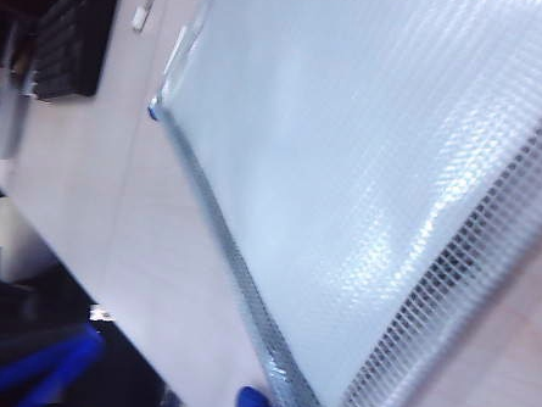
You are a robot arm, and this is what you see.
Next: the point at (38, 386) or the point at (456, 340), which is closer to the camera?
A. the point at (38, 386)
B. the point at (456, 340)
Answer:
B.
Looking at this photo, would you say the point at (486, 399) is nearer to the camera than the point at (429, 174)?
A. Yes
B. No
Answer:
A.
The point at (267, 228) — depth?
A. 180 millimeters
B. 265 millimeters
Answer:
B.
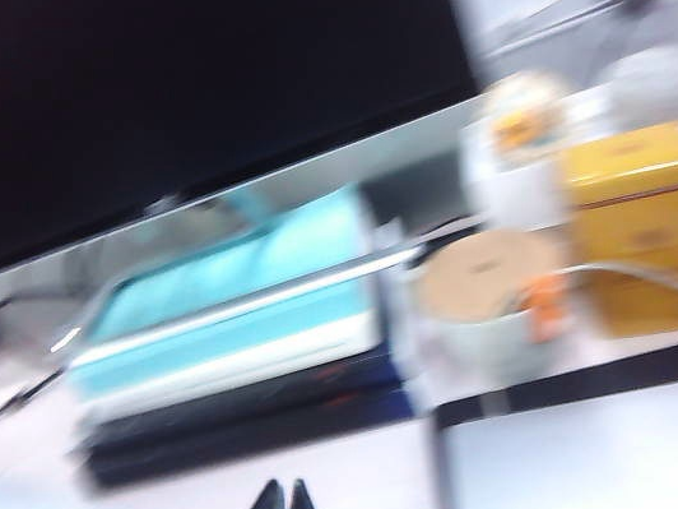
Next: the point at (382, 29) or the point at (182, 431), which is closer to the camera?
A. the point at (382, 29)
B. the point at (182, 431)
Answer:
A.
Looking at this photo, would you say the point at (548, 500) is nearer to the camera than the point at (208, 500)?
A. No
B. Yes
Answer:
B.
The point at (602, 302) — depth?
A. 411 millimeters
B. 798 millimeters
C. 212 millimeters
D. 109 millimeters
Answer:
A.
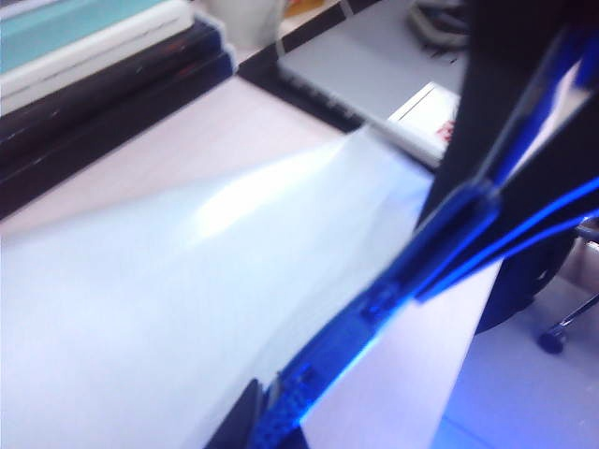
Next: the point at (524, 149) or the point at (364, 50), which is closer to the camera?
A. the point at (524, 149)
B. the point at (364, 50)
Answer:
A.
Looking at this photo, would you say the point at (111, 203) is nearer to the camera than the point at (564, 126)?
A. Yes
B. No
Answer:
B.
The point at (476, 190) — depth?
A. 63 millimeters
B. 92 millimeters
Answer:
B.
